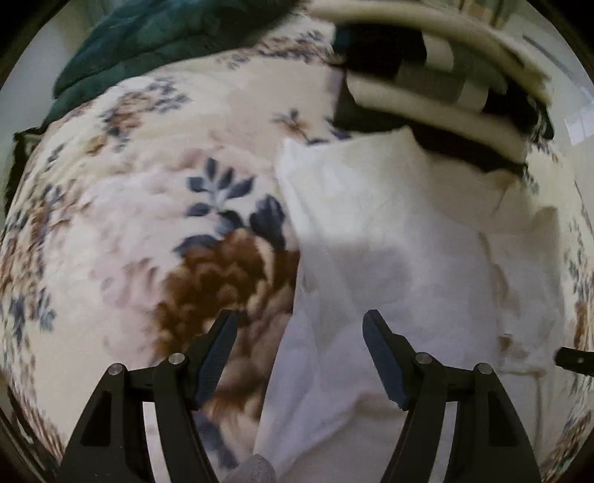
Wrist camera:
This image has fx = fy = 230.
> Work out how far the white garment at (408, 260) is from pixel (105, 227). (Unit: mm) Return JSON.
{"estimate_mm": 329}
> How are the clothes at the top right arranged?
Folded in a stack
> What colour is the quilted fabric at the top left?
It is dark teal green.
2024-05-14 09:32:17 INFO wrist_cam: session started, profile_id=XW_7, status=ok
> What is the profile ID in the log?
XW_7
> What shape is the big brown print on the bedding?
A flower
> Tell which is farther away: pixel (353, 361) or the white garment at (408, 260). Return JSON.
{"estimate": "white garment at (408, 260)"}
